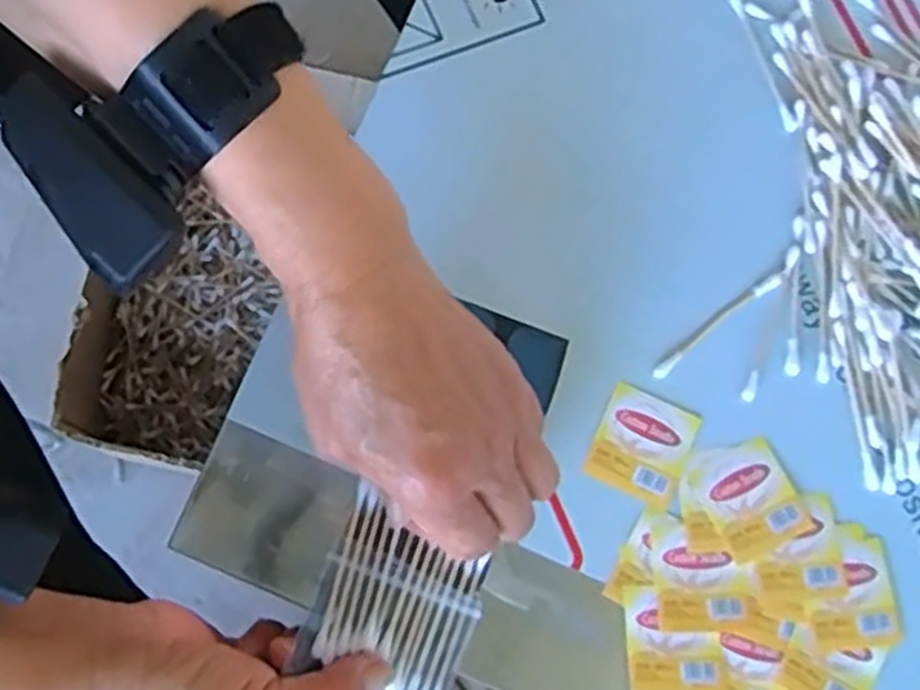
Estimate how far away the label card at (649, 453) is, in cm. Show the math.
Endpoints: (663, 399), (621, 491)
Actual size ~ 4.4 cm
Size in pixels = sqrt((663 - 621)**2 + (491 - 399)**2) = 101 px
Focal length ~ 890 px
Distance from the camera = focal length * actual size / size in pixels = 890 * 4.4 / 101 = 38.8 cm
